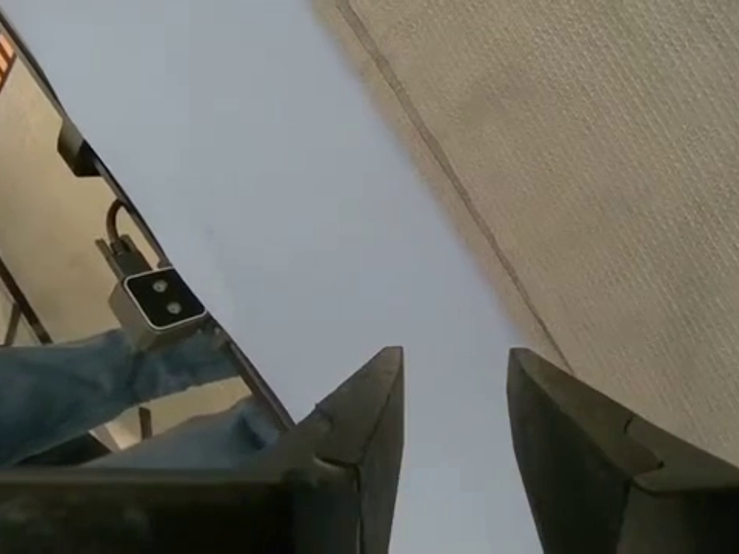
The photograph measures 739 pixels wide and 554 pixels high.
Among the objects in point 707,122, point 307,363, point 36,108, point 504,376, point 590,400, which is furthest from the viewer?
point 36,108

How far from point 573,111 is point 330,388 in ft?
0.713

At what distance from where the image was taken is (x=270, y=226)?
0.325 metres

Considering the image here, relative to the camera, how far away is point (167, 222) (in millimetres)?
369

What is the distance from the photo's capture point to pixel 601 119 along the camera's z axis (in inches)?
8.68

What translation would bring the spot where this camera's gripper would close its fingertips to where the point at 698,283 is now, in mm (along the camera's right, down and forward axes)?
(129, -16, 105)

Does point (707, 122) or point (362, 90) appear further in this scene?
point (362, 90)

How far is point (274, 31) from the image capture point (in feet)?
0.971

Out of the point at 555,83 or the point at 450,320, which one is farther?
the point at 450,320

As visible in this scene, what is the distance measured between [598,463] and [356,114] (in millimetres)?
249

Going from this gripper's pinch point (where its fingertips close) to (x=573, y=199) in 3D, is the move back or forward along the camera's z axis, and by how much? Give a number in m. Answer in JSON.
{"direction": "forward", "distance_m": 0.125}

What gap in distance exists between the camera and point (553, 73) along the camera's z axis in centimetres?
22.7

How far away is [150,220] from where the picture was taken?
0.377 meters

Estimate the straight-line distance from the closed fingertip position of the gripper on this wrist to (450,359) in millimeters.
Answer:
178

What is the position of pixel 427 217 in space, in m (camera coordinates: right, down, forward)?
(0.032, -0.032, 0.272)

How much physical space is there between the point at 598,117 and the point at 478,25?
0.074 metres

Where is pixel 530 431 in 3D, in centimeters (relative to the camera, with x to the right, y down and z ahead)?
(2.9, 2.8, 8.8)

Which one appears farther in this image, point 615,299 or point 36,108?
point 36,108

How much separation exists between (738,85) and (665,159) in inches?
1.51

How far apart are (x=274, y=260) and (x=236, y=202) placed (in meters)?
0.047

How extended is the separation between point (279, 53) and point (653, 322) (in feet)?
0.825

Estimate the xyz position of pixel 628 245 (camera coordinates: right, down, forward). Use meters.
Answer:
(0.122, -0.015, 0.225)

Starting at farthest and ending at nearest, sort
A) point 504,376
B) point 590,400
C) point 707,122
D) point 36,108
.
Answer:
1. point 36,108
2. point 504,376
3. point 707,122
4. point 590,400

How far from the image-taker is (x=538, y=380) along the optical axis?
0.085 meters

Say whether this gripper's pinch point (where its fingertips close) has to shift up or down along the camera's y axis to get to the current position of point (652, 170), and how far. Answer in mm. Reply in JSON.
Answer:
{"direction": "up", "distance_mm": 67}

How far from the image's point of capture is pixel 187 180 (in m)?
0.352

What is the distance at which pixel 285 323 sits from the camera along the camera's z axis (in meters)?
0.335
